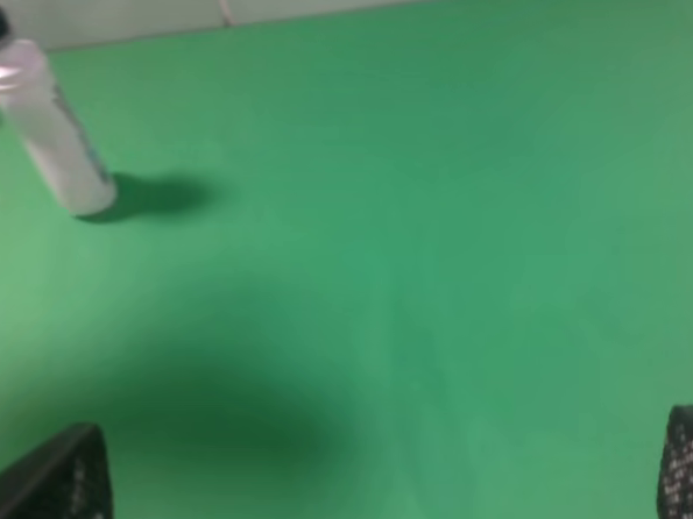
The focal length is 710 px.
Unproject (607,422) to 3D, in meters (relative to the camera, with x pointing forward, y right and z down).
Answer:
(0.379, 0.140, 0.088)

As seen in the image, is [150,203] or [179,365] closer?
[179,365]

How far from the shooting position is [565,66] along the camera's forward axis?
1.929 ft

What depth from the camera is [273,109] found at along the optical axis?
1.913ft

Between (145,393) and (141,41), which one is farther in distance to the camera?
(141,41)

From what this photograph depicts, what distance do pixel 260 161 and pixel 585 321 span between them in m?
0.27

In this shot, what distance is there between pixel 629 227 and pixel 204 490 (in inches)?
12.27

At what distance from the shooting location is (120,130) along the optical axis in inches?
22.80

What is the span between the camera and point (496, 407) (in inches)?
15.36

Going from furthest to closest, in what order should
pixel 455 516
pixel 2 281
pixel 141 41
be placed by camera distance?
1. pixel 141 41
2. pixel 2 281
3. pixel 455 516

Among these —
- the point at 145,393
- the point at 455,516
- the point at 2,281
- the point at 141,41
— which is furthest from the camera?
the point at 141,41

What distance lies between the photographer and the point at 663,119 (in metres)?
0.54

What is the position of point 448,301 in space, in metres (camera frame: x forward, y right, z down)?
(0.440, 0.064, 0.026)

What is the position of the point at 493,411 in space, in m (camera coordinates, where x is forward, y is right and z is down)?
(0.389, 0.081, 0.083)

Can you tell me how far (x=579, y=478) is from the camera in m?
0.36

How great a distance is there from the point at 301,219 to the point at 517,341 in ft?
0.57

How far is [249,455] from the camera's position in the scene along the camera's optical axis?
0.38m

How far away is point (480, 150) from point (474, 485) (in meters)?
0.26

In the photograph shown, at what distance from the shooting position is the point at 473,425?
384 mm

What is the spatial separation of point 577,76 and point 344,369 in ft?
1.08

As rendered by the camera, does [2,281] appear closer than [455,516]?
No

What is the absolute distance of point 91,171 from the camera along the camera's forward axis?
49.5cm

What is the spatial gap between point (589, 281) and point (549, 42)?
263 millimetres
